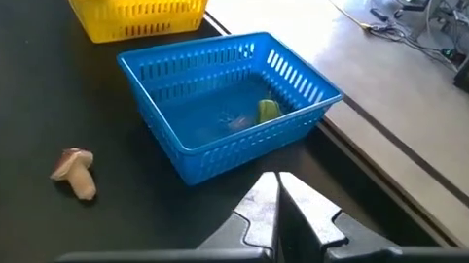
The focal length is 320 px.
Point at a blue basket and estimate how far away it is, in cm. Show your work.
Location: (226, 102)
Edge pixels: (211, 37), (263, 154)
Span in pixels = sqrt((263 - 211)^2 + (154 - 37)^2) = 128 px
Real span: about 11.6 cm
Distance from the camera = focal length * real span / span in pixels = 320 * 11.6 / 128 = 29.0 cm
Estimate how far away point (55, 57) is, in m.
0.31
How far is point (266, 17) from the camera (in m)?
2.60
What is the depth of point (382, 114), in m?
1.96
